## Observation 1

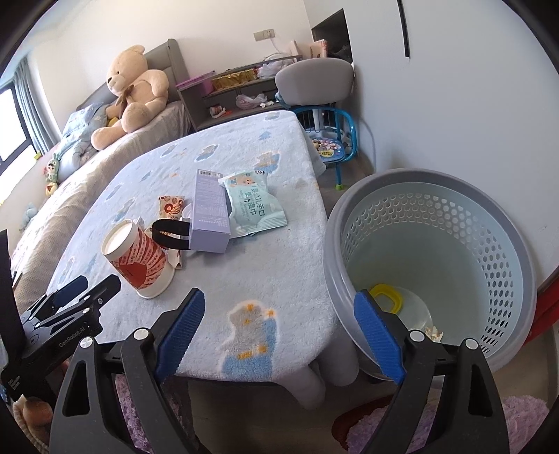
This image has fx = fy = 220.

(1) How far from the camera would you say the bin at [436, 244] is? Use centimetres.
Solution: Depth: 28.0 cm.
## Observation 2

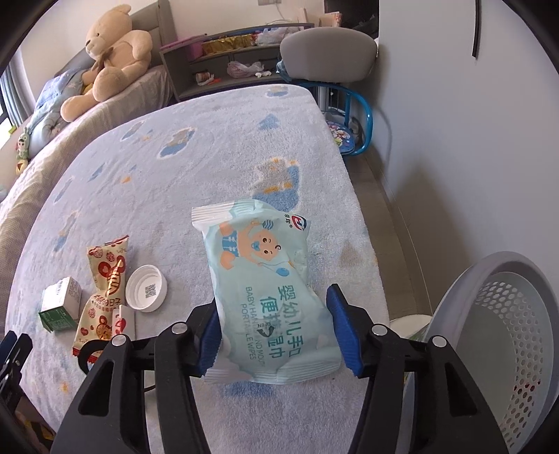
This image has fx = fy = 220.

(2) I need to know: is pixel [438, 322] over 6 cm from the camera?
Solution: yes
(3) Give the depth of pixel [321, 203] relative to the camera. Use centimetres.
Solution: Its depth is about 18.6 cm.
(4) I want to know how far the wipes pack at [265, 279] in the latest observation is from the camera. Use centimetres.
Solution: 10.5 cm from the camera.
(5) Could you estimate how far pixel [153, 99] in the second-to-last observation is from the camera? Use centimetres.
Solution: Maybe 113.1 cm.
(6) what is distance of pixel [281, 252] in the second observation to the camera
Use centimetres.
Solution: 11.7 cm, roughly.
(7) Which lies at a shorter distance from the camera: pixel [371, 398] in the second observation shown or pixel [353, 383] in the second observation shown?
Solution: The nearer one is pixel [371, 398] in the second observation shown.
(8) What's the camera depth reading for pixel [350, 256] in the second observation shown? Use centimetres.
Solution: Its depth is about 15.5 cm.
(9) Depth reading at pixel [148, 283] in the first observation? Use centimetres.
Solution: Pixel [148, 283] in the first observation sits about 20.7 cm away.
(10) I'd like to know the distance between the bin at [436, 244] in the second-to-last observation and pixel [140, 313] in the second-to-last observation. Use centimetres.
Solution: ~43.5 cm
